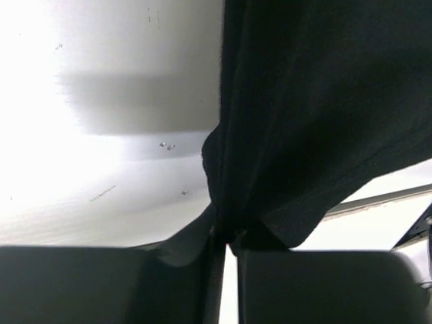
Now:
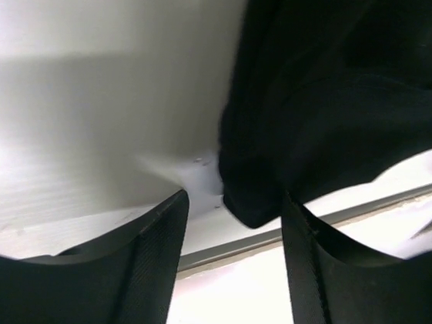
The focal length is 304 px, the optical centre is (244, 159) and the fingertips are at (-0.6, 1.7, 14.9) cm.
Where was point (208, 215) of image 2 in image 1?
[174, 201]
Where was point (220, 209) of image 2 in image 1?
[190, 196]
